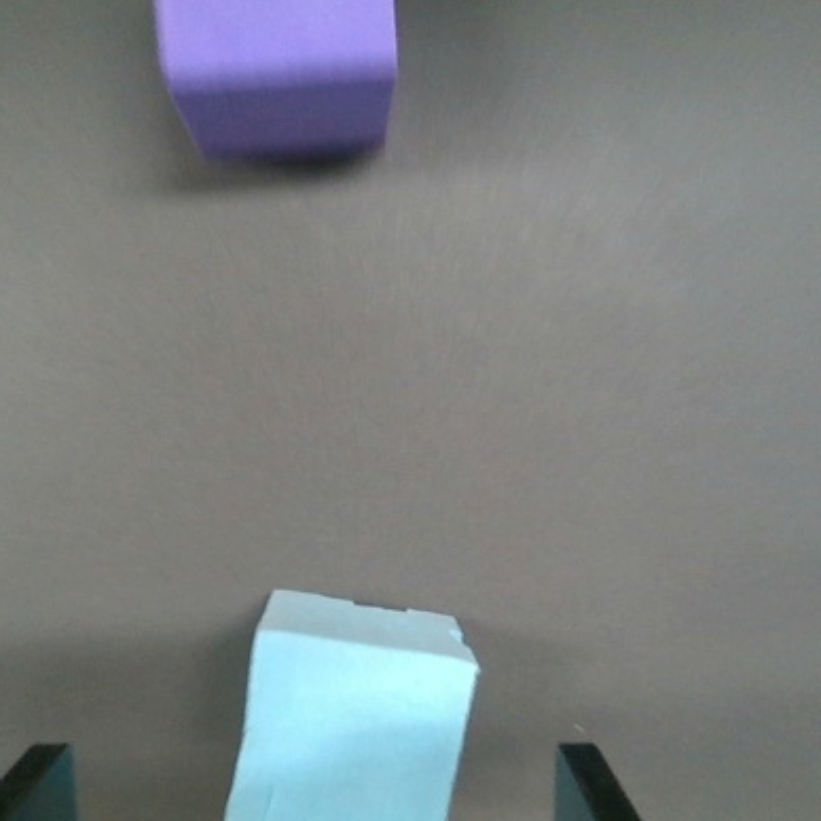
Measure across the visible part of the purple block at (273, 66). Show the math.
Actual span ≈ 6.1 cm
Opposite edges: (161, 66), (396, 66)
Span in pixels = 396 - 161 = 235 px
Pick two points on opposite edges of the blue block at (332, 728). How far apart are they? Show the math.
Actual span ≈ 5.7 cm
Opposite edges: (244, 714), (462, 750)
Span in pixels = √((462 - 244)² + (750 - 714)²) = 221 px
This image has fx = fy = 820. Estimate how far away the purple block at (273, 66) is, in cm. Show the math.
Distance = focal length × actual span / span in pixels = 820 × 6.1 / 235 = 21.3 cm
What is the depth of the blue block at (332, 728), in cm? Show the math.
Distance = focal length × actual span / span in pixels = 820 × 5.7 / 221 = 21.1 cm
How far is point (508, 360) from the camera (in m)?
0.275
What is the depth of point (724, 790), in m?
0.287
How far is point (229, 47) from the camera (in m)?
0.208
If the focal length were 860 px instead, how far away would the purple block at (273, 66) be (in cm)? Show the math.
Distance = focal length × actual span / span in pixels = 860 × 6.1 / 235 = 22.3 cm
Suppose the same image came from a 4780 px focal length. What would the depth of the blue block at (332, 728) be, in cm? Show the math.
Distance = focal length × actual span / span in pixels = 4780 × 5.7 / 221 = 123.3 cm
